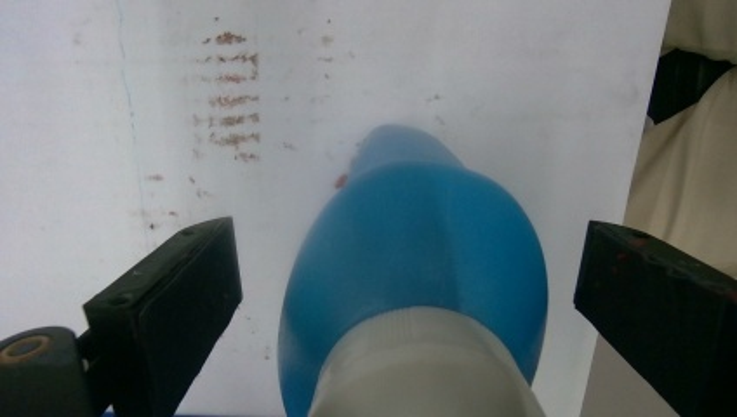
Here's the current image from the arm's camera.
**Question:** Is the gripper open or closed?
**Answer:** Open

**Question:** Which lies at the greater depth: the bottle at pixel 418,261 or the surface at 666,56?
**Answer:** The surface at 666,56.

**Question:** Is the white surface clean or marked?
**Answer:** Marked with brown smudges

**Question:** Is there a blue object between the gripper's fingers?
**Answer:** Yes, there is a blue object between the fingers.

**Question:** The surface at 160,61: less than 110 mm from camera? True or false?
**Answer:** False.

